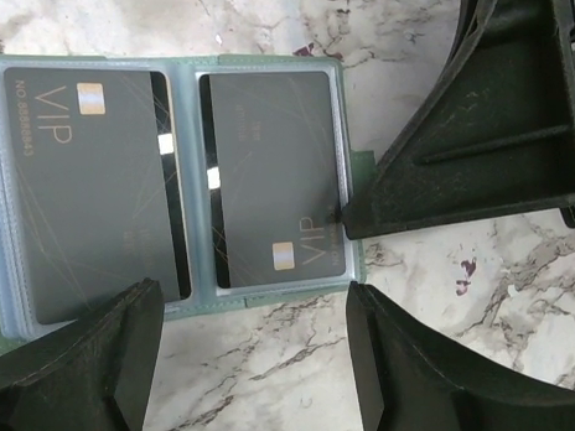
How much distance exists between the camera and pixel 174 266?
17.9cm

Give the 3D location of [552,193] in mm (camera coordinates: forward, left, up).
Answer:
(161, -87, 7)

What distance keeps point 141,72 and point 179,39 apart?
3.0cm

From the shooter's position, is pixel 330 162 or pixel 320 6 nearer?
pixel 330 162

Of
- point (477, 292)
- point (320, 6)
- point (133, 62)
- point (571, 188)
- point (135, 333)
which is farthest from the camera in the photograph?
point (477, 292)

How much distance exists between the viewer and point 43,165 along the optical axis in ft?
0.524

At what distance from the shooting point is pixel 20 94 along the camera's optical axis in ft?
0.518

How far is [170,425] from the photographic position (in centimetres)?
19.1

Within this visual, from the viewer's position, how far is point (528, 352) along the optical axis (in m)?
0.271

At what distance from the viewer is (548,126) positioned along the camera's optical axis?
161 mm

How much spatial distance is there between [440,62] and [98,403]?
0.227 meters

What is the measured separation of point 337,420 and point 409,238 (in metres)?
0.093

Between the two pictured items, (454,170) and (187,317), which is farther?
(187,317)

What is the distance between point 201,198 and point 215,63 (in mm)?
55

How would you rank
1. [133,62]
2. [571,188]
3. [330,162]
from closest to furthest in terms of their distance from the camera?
1. [571,188]
2. [133,62]
3. [330,162]

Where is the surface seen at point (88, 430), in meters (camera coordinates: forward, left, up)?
(0.089, 0.038, -0.041)

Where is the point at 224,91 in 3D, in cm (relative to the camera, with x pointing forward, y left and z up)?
(19.3, 2.5, 4.9)

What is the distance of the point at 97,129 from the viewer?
6.63 inches

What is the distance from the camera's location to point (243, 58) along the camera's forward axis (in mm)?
201

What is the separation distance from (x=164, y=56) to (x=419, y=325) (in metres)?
0.148

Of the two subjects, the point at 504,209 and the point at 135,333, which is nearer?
the point at 135,333

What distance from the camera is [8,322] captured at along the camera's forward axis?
15.7 cm

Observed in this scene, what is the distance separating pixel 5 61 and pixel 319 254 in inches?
5.29
